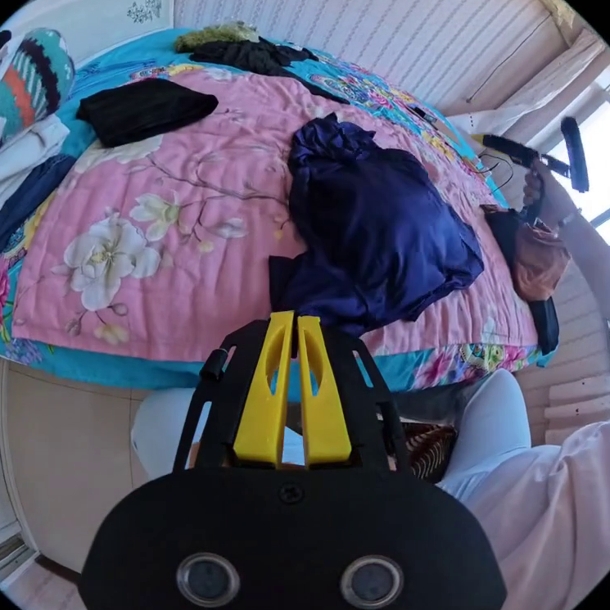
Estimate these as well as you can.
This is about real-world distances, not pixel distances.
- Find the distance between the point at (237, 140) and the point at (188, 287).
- about 33.0 cm
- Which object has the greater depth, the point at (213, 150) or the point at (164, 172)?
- the point at (213, 150)
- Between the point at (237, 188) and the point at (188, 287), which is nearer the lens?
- the point at (188, 287)
